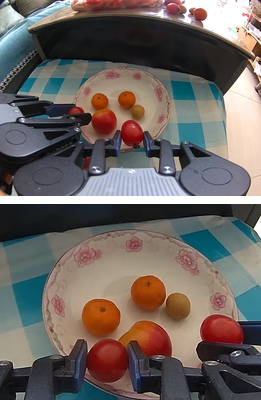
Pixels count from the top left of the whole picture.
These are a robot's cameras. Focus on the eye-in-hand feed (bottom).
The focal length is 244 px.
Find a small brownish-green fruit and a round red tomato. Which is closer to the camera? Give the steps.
Small brownish-green fruit: pixel (178, 306), depth ≈ 22.3 cm
Round red tomato: pixel (106, 359), depth ≈ 13.6 cm
Comparison: 13.6 < 22.3
Closer: round red tomato
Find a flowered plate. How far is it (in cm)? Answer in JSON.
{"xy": [187, 259], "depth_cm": 25.8}
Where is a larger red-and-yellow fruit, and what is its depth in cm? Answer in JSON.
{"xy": [150, 336], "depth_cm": 17.8}
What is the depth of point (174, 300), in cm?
22.4
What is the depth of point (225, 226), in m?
0.340
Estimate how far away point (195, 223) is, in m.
0.336
